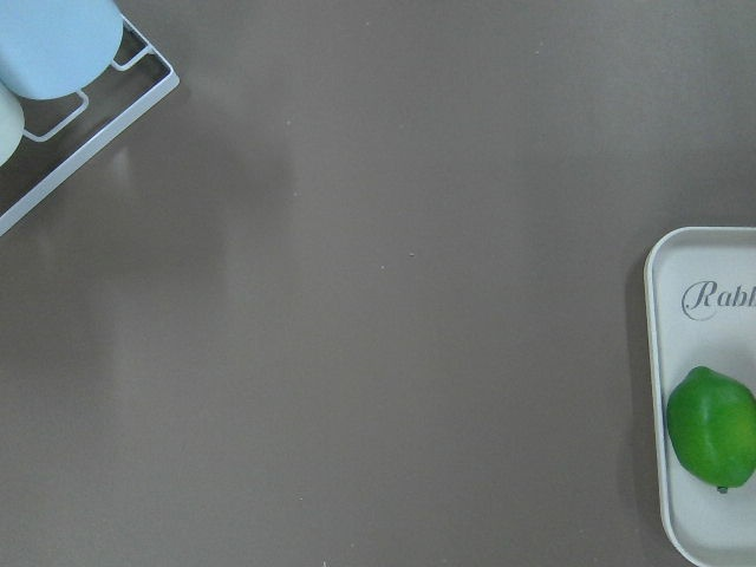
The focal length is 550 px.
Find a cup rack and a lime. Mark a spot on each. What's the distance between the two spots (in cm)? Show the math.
Cup rack: at (71, 106), depth ≈ 38.4 cm
Lime: at (711, 428), depth ≈ 32.4 cm
Difference across the image ≈ 46.3 cm
Depth difference = 38.4 - 32.4 = 6.0 cm
Straight-line distance = sqrt(difference across the image^2 + depth difference^2) = sqrt(46.3^2 + 6.0^2) = 46.7 cm
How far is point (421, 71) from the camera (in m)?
0.40
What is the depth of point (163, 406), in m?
0.36
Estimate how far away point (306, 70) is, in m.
0.40
